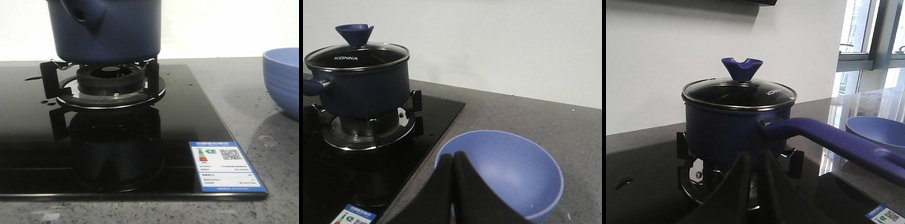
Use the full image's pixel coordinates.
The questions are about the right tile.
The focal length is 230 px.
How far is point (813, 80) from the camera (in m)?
0.84
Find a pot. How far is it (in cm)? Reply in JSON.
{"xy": [728, 131], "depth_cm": 28.1}
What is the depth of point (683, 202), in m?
0.33
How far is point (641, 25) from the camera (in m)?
0.48
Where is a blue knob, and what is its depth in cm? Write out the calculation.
Pixel: (742, 67)
Edges: (741, 82), (742, 62)
Size in the image = sqrt((742 - 741)^2 + (82 - 62)^2) = 20 px
Actual size: about 2.9 cm
Depth = focal length * actual size / size in the image = 230 * 2.9 / 20 = 33.4 cm
